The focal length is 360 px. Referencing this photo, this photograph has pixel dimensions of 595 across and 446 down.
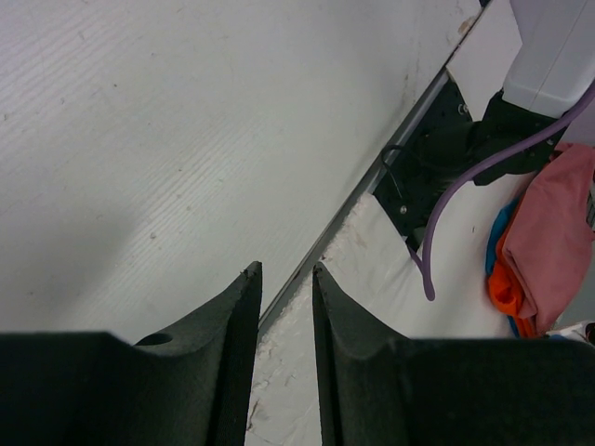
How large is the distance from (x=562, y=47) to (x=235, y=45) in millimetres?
230

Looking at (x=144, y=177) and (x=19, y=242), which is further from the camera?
(x=144, y=177)

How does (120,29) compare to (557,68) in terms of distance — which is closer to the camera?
(120,29)

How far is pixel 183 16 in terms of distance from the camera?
9.93 inches

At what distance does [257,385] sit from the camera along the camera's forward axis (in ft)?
0.994

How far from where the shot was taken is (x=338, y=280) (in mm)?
351

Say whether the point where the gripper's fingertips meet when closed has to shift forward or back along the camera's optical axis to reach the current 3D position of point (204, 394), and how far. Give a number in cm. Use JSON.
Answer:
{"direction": "back", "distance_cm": 8.8}

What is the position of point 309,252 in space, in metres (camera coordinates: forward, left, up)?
(0.336, -0.005, -0.024)

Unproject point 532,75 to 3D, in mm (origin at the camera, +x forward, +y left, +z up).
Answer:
(262, -167, 110)

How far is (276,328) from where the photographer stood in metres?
0.313

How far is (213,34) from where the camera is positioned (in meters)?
0.266

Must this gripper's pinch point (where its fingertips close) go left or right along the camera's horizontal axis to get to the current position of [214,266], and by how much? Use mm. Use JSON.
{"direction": "left", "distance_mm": 61}

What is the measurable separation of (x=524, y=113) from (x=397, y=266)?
19.5cm

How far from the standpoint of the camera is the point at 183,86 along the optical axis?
256 millimetres

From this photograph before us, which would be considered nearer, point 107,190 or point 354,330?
point 354,330

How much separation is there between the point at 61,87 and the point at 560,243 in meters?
0.638

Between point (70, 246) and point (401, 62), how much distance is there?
36.2cm

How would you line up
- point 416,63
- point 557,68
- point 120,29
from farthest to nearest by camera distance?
point 416,63 → point 557,68 → point 120,29

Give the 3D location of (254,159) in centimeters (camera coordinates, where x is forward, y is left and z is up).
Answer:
(29.5, 4.0, 5.4)

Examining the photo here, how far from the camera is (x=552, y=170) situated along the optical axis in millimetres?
561

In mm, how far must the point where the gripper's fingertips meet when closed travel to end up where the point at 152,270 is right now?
142

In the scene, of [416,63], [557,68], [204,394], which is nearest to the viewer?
[204,394]

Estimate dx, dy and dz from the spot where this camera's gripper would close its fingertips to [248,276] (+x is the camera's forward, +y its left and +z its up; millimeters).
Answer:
(-21, 11, 7)

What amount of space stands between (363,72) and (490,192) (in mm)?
297

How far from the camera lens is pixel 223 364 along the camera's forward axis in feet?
0.243

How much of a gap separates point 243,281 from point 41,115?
7.00 inches

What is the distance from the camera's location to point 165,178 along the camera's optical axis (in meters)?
0.253
